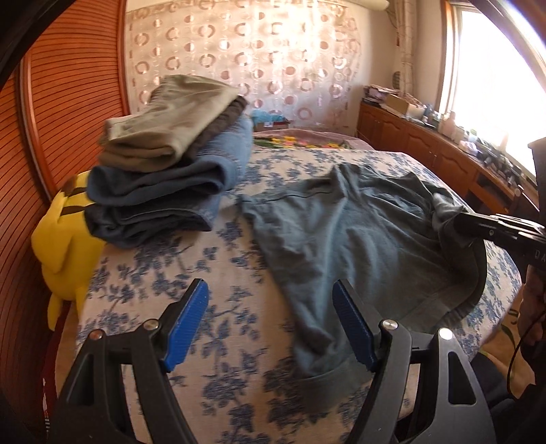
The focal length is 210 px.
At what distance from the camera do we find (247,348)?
0.143m

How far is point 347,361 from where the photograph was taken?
4.98 inches

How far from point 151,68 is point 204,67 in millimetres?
525

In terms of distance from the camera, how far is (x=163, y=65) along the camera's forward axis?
4.242 feet

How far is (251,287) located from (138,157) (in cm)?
16.5

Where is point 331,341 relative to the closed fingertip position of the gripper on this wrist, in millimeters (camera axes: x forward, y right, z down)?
(8, 46, 52)

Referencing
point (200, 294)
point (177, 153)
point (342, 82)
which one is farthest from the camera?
point (342, 82)

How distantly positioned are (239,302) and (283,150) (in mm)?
343

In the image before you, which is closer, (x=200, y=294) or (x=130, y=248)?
(x=200, y=294)

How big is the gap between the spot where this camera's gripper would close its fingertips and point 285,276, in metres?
0.059

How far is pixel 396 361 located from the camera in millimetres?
51

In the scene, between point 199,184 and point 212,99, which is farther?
point 212,99

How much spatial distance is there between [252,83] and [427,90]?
67.63 inches

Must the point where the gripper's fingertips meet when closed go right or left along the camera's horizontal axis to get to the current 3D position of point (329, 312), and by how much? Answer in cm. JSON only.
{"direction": "right", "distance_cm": 4.8}

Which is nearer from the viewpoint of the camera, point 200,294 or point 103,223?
point 200,294

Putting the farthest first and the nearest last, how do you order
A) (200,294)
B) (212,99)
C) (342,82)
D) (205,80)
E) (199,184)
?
(342,82) → (205,80) → (212,99) → (199,184) → (200,294)

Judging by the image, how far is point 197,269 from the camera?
0.198 meters

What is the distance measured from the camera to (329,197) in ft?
0.923

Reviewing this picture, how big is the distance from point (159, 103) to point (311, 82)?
1.981 metres

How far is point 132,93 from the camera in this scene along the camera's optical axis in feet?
4.519

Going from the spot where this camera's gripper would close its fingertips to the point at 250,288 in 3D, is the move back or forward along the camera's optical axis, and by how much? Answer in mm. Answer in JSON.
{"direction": "forward", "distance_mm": 55}

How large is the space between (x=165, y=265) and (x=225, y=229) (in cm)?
8.2

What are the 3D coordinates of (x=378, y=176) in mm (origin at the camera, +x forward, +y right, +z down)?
(330, 191, -90)

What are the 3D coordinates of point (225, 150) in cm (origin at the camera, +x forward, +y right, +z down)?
(20.0, -4.7, -7.7)

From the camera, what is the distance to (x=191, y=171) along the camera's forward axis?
0.175 metres

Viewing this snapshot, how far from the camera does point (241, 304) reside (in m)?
0.173

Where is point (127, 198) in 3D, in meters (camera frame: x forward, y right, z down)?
(0.168, -0.141, -0.028)
